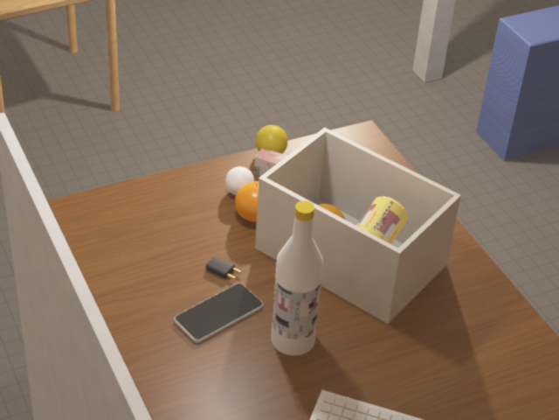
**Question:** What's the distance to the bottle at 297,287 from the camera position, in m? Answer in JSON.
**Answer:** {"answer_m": 1.86}

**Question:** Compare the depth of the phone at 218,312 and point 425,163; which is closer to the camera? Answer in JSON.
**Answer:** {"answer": "phone at 218,312"}

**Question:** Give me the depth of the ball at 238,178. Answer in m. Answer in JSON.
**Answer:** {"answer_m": 2.23}

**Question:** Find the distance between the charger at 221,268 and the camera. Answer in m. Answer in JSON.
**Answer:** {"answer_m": 2.09}

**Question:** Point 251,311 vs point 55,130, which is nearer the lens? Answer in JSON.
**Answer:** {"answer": "point 251,311"}

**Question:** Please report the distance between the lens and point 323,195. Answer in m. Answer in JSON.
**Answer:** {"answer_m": 2.26}

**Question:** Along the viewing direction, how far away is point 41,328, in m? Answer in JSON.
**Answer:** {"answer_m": 2.17}

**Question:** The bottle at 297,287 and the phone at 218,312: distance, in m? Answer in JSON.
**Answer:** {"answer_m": 0.22}

